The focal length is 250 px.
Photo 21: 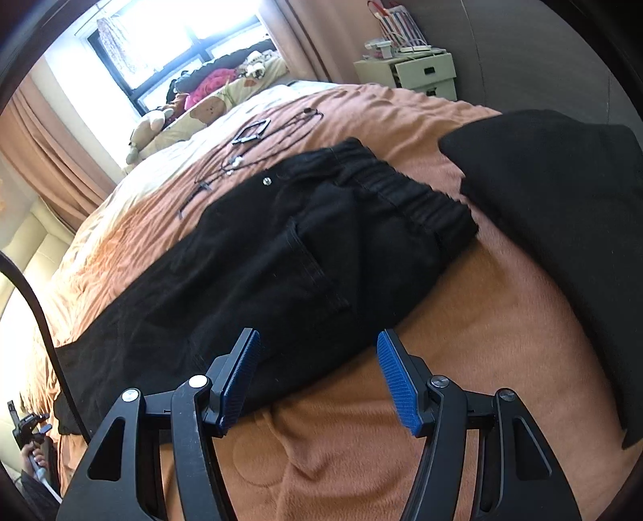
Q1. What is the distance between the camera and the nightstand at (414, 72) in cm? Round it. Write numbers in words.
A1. eighty-eight centimetres

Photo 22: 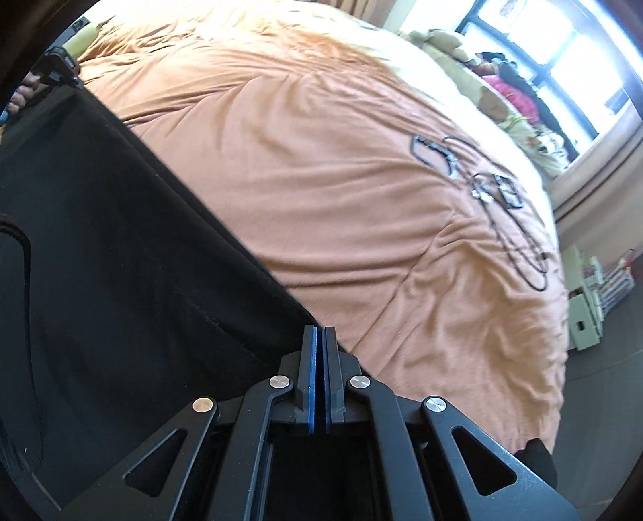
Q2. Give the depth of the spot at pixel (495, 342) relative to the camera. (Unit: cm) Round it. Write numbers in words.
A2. twenty-three centimetres

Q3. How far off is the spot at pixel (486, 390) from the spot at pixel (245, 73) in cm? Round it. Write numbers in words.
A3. fifty-three centimetres

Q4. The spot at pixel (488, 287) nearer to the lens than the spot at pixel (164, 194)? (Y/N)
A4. N

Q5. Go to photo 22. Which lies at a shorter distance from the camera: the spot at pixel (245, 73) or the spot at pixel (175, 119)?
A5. the spot at pixel (175, 119)

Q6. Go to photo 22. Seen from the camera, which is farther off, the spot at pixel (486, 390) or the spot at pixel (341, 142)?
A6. the spot at pixel (341, 142)

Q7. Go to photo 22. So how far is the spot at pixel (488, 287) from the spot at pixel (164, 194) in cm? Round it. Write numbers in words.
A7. thirty-three centimetres

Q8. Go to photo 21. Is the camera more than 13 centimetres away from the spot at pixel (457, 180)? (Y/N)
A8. Y

